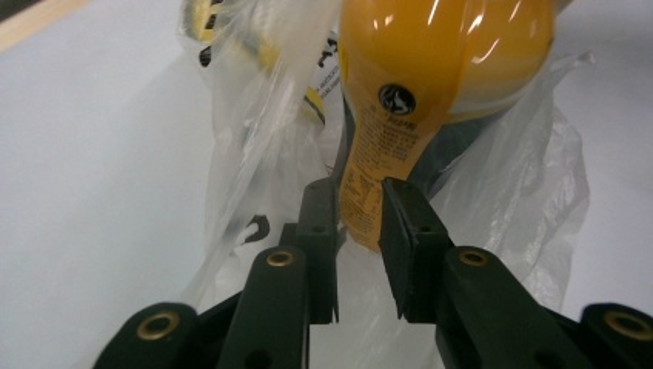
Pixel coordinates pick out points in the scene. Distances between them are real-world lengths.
how far is it pixel (262, 295) to pixel (558, 242)
Answer in a sentence.
The distance separating pixel (262, 295) and pixel (558, 242) is roughly 19.8cm.

Tell me which of pixel (82, 102) and pixel (544, 31) sits nearer to the lens. Answer in a sentence.
In the depth comparison of pixel (82, 102) and pixel (544, 31), the closer one is pixel (544, 31).

Is it more than 8.8cm from the camera to pixel (108, 183)? (yes/no)
Yes

camera to pixel (211, 176) distance pls
Answer in a sentence.
Pixel (211, 176) sits 20.7cm from the camera.

I want to know how far pixel (87, 295) is from the camera. Answer in a sentence.
The distance between the lens and pixel (87, 295) is 17.2cm.

Judging from the image, how far is pixel (544, 31) from pixel (108, 183)? Answer in a sentence.
Pixel (108, 183) lies at a distance from pixel (544, 31) of about 22.9cm.

Tell me whether pixel (558, 242) is closer to the camera than pixel (262, 295). (yes/no)
No

